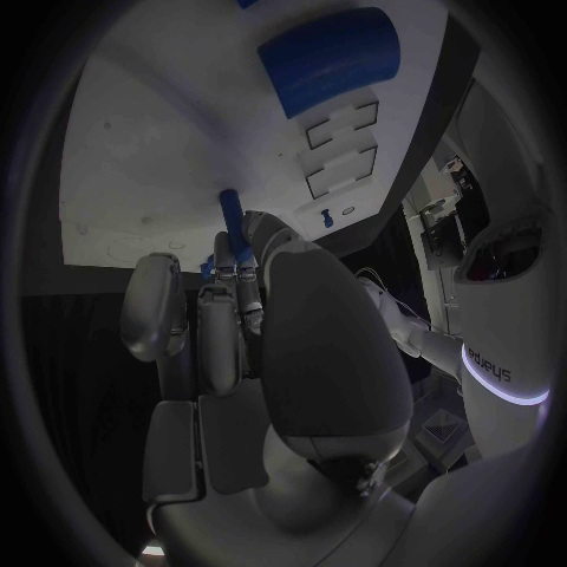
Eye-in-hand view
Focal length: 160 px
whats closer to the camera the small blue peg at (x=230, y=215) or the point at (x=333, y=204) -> Going with the small blue peg at (x=230, y=215).
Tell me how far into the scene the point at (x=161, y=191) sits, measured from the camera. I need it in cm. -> I'd estimate 8.8 cm.
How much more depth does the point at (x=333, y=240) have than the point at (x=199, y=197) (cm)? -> Just about 29.6 cm.
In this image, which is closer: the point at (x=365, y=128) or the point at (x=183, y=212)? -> The nearer one is the point at (x=365, y=128).
